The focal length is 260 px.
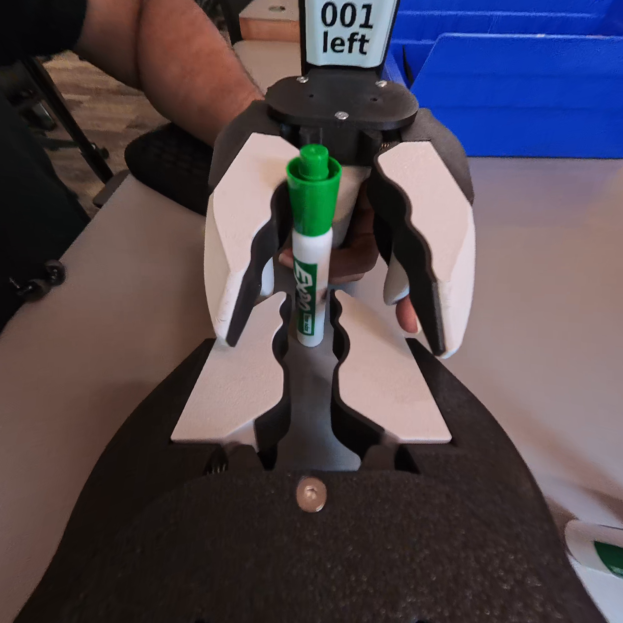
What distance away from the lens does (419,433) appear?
0.064 metres

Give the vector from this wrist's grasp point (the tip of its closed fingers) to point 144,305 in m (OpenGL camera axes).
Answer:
(-0.124, -0.004, -0.051)

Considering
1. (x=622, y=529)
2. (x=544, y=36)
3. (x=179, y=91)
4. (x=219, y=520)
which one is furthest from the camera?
(x=179, y=91)

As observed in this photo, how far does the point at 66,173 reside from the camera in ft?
5.014

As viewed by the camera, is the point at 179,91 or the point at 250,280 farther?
the point at 179,91

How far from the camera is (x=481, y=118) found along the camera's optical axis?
0.873ft

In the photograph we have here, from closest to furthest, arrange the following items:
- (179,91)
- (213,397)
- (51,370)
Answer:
(213,397), (51,370), (179,91)

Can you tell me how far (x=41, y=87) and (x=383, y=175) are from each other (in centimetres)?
73.7

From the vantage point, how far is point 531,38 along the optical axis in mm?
209

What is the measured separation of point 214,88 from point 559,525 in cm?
39.8

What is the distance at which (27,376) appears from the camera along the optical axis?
6.54 inches

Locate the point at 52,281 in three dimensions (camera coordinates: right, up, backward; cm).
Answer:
(-19.6, 2.3, -19.8)

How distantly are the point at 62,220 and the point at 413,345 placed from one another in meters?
0.299

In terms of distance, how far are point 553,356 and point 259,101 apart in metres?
0.238

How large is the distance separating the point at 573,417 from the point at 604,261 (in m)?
0.156

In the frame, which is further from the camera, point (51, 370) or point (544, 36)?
point (544, 36)

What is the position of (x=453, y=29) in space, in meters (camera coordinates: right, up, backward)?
(0.189, 0.377, -0.349)

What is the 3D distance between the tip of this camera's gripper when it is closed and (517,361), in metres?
0.149

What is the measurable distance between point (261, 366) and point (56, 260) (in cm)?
22.3

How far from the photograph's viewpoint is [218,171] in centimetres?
9.9

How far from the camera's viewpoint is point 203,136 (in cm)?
26.5

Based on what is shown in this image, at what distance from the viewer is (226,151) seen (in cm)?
10.6

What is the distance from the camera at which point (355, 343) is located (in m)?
0.093

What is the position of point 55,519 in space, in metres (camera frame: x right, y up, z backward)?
(-0.127, -0.103, -0.130)

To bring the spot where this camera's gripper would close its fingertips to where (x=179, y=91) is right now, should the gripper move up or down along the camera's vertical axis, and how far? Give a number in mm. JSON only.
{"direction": "up", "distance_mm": 206}

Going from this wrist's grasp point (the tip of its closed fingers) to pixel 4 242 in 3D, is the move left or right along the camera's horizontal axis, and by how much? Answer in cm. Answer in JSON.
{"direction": "left", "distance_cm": 21.2}
